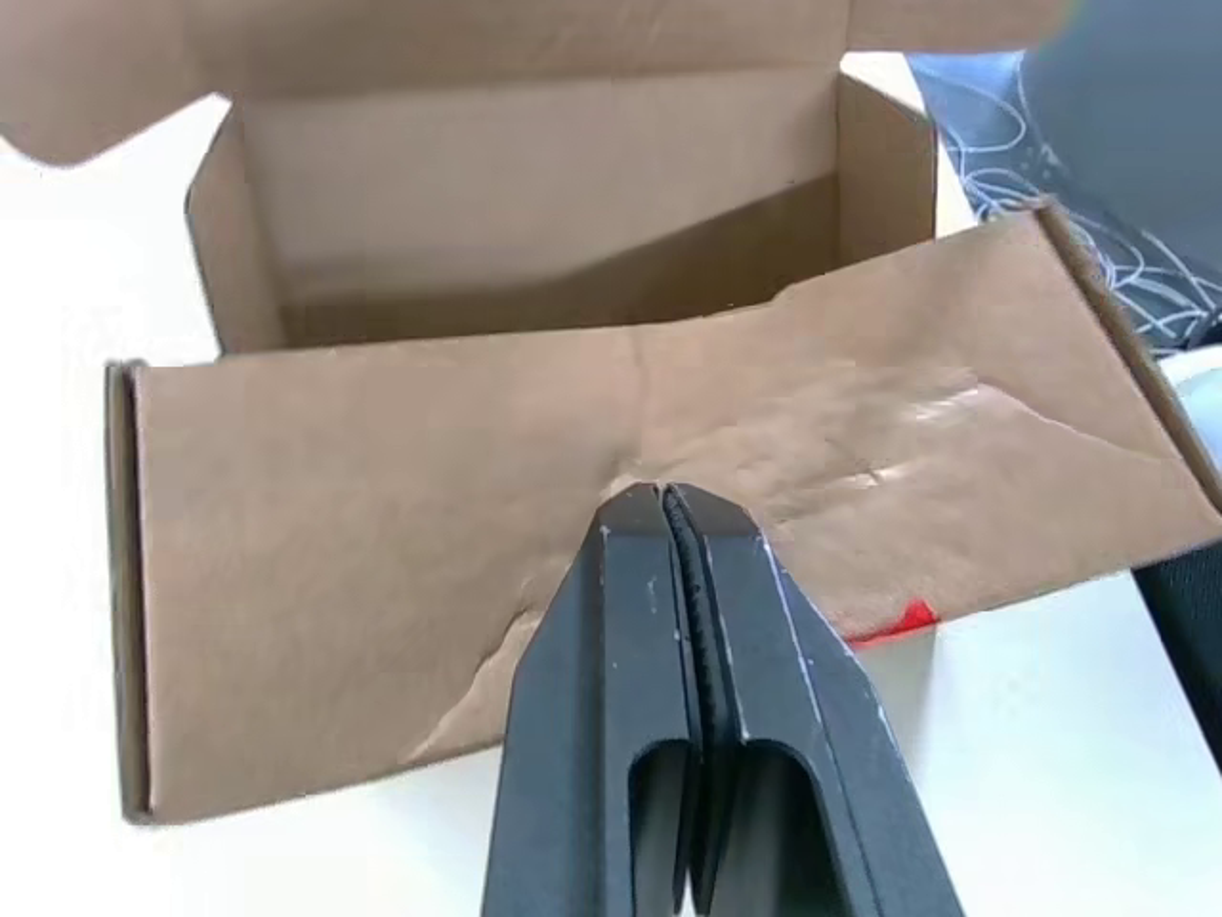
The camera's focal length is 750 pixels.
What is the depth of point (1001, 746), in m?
0.17
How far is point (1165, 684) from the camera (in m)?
0.17
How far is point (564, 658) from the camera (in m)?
0.07
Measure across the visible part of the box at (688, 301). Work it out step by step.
Physical span ≈ 16.5 cm
Edges: (108, 407), (1065, 234)
Span in pixels = √((1065 - 108)² + (407 - 234)²) = 973 px
